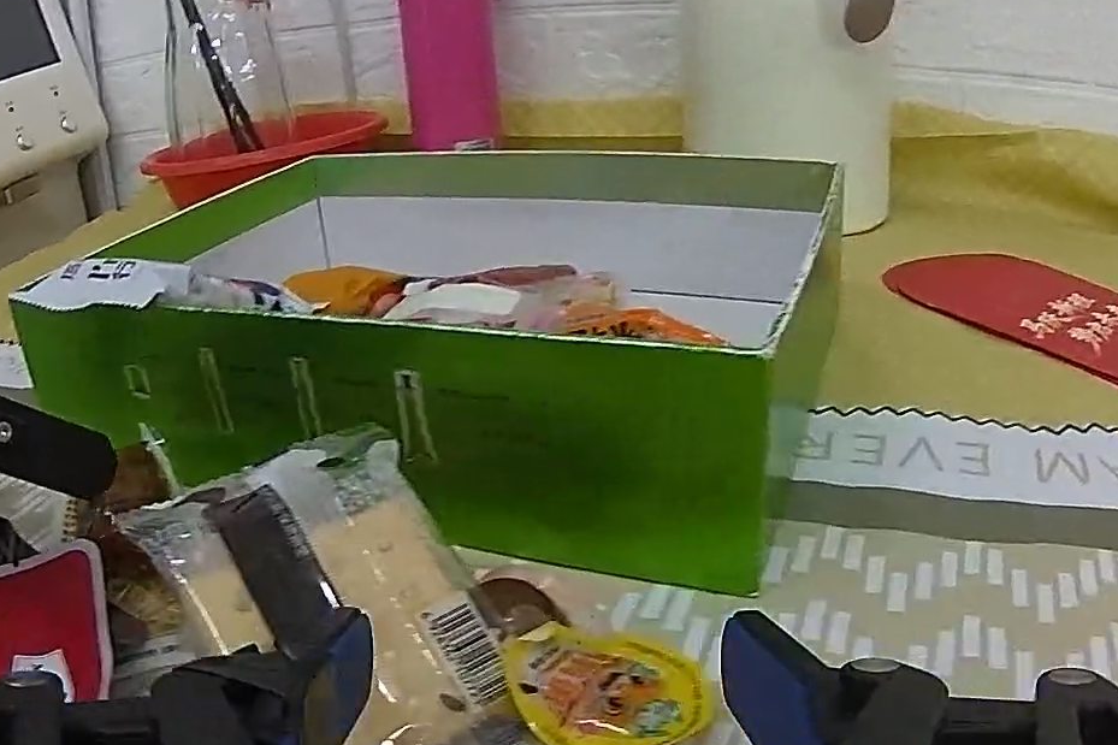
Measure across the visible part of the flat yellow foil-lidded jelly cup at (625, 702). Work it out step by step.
Actual size ~ 4.5 cm
Edges: (505, 680), (710, 719)
Size in the image = sqrt((710 - 505)**2 + (719 - 680)**2) = 209 px
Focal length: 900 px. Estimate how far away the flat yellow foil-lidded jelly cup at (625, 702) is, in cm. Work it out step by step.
Distance from the camera = focal length * actual size / size in the image = 900 * 4.5 / 209 = 19.4 cm
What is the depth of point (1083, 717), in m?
0.076
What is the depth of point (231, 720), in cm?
8.0
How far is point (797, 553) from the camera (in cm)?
24.5
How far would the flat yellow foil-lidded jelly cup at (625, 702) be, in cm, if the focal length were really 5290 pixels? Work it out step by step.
Distance from the camera = focal length * actual size / size in the image = 5290 * 4.5 / 209 = 113.9 cm
